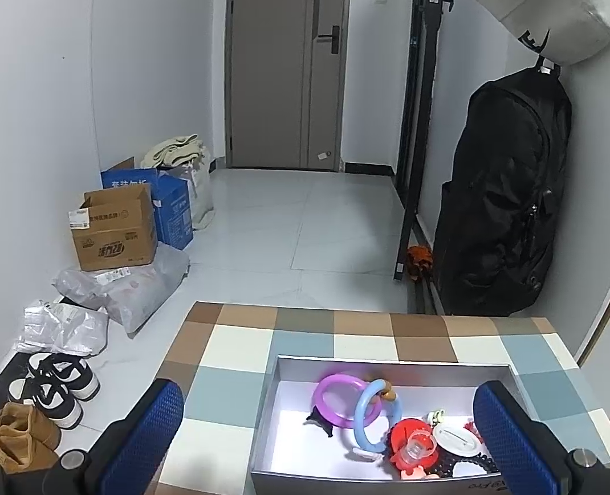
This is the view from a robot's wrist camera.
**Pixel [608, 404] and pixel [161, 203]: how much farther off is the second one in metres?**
0.75 m

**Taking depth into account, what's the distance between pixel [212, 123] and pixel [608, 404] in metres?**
2.68 m

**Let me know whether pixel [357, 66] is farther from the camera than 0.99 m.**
Yes

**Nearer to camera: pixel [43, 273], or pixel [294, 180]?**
Pixel [43, 273]

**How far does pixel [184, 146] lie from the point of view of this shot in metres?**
1.37 m

